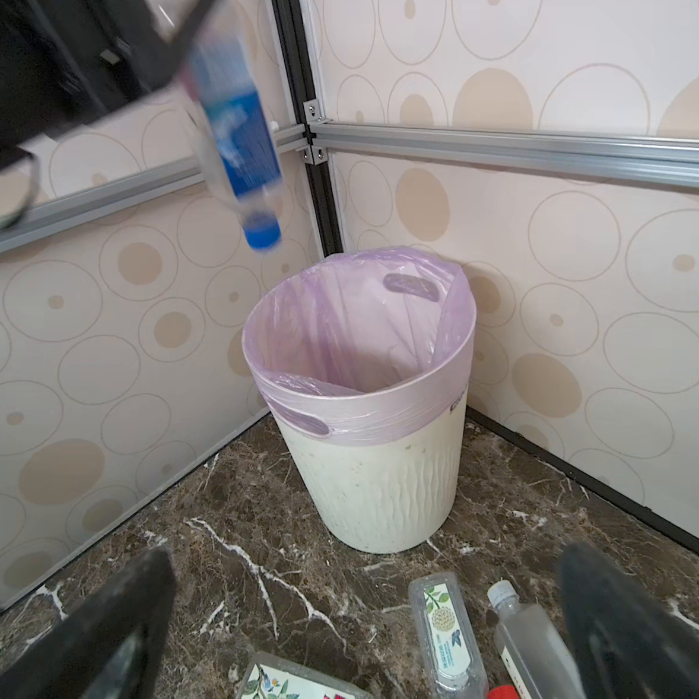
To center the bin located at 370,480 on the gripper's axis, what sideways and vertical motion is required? It's 8 mm right and 228 mm down in the gripper's frame.
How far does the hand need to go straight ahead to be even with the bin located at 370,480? 253 mm from the fingertips.
